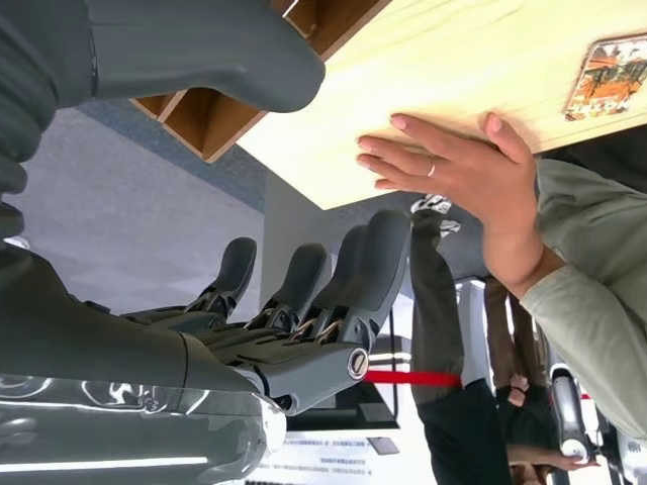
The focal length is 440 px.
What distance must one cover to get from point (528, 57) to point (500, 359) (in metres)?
3.104

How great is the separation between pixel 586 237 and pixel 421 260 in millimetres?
1322

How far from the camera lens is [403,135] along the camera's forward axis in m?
0.434

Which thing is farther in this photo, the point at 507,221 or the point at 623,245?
the point at 623,245

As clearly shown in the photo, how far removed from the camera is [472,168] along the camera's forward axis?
43.1cm

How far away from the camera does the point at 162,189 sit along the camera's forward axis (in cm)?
227.3

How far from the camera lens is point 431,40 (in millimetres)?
331

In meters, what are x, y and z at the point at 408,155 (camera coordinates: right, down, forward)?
(0.086, -0.087, 0.435)

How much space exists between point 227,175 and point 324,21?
205.4cm

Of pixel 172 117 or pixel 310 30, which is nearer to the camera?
pixel 310 30

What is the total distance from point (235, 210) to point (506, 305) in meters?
2.146

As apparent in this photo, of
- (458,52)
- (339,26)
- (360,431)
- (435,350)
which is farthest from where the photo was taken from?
(435,350)

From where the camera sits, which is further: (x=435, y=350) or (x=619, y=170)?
(x=435, y=350)

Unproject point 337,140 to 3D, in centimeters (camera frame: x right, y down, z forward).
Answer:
(1.4, -10.4, 44.8)

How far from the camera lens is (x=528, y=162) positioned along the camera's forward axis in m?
0.435

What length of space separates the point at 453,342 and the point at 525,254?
4.704 feet

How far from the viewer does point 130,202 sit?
2.409 metres

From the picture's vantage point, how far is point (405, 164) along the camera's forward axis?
0.435 meters

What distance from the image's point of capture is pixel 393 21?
1.041ft

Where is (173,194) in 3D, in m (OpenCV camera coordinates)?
(-0.799, -0.256, 2.332)

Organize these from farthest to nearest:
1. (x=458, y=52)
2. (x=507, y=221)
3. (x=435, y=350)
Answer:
(x=435, y=350) > (x=507, y=221) > (x=458, y=52)

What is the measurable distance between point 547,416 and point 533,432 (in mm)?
137

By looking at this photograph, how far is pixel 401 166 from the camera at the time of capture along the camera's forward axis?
438mm
